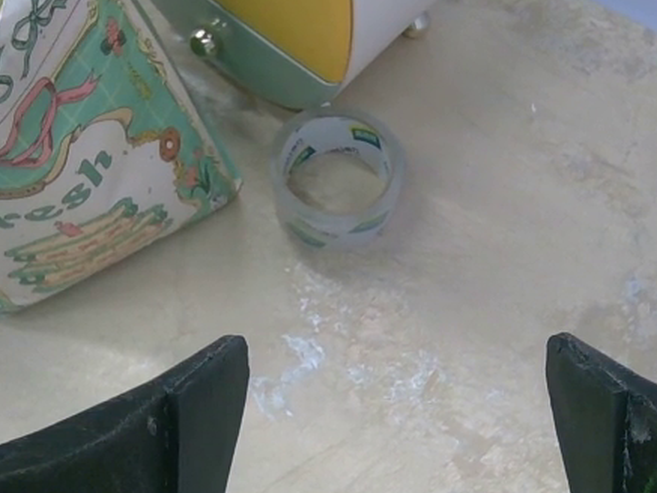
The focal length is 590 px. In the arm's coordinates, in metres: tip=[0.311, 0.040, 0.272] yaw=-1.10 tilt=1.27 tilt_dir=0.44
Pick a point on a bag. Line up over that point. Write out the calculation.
Bag: pixel (62, 154)
Spot straight below the gripper: (360, 450)
Error right in the picture ≈ -0.146 m
Error up in the picture ≈ 0.116 m
Picture right, in the arm's axes = (cos(yaw), sin(yaw)) = (cos(-1.10), sin(-1.10)) = (0.454, -0.891)
Picture up, in the arm's axes = (-sin(yaw), cos(yaw)) = (0.891, 0.454)
Move = error right × picture right + error up × picture up = -0.146 × (0.454, -0.891) + 0.116 × (0.891, 0.454) = (0.037, 0.183) m
Target = tip + move = (0.311, 0.040) + (0.037, 0.183) = (0.348, 0.223) m
Distance to move = √(0.037² + 0.183²) = 0.187 m
Lined up to begin with (within 0.02 m)? 0.187 ≥ 0.02, so no
